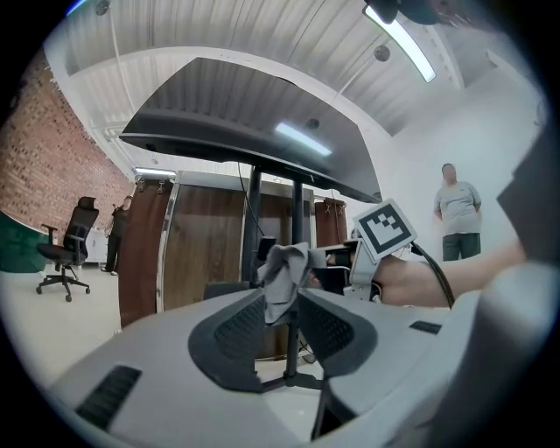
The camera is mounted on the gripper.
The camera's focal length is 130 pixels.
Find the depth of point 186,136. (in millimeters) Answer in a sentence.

Point 186,136 sits 327 mm from the camera.

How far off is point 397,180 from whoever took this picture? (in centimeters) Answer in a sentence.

The depth of point 397,180 is 208.0 cm.

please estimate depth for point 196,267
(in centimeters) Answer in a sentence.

Along the camera's viewing axis, point 196,267 is 52.0 cm out.

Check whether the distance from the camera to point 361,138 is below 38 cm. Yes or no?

No

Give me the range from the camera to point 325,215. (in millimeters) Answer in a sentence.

Along the camera's viewing axis, point 325,215 is 826 mm out.

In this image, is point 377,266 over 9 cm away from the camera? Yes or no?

Yes

